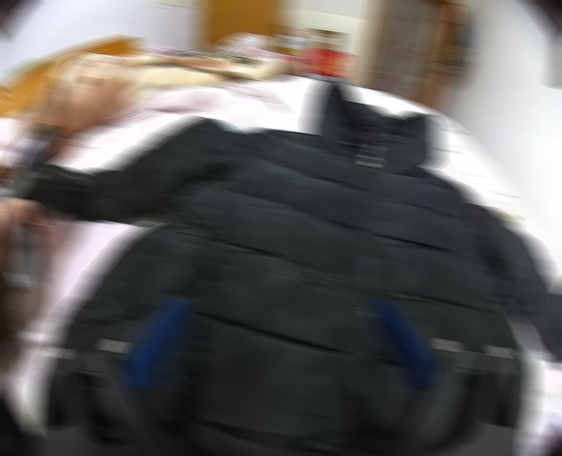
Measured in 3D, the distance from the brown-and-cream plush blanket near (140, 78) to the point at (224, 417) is 874 millimeters.
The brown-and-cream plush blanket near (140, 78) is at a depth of 529 millimeters.
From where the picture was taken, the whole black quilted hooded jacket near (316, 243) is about 231 millimeters away.
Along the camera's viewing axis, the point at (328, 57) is 1947 millimeters out.
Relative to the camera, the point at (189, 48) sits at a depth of 1674 millimeters.
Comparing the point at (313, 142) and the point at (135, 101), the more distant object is the point at (135, 101).
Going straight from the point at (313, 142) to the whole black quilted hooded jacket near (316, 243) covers 229 millimeters.
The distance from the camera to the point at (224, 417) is 113 millimeters.
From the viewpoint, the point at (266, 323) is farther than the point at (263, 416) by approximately 48 millimeters.
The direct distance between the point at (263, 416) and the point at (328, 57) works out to 2782 millimeters.
